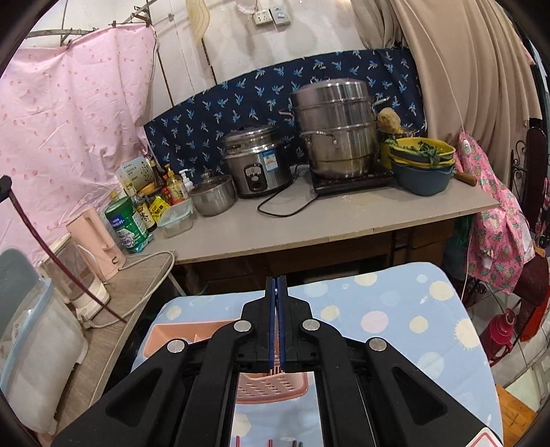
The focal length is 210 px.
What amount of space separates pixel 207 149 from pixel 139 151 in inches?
16.18

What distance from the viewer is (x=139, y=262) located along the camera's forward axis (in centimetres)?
59.2

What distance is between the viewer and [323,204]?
651mm

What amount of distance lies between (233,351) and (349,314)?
1.094 ft

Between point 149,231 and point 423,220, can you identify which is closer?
point 423,220

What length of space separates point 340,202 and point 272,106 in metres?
0.574

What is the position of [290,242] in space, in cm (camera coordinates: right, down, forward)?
(3.6, 2.9, 52.9)

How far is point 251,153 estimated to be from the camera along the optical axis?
0.722 metres

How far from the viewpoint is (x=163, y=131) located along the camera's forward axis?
95.4cm

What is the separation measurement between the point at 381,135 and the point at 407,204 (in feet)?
1.075

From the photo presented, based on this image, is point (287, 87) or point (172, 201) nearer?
point (287, 87)

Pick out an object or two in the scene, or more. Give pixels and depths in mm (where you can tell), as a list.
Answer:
- blue spotted tabletop (395, 303): 328 mm
- pink utensil holder (179, 335)

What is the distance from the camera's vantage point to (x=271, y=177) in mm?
775

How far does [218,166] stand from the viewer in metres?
1.093

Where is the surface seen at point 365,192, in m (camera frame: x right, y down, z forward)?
(0.295, -0.129, 0.655)

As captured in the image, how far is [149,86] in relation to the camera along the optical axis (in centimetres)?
84.9

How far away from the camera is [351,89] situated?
0.493m

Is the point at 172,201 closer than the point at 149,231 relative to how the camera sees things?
No
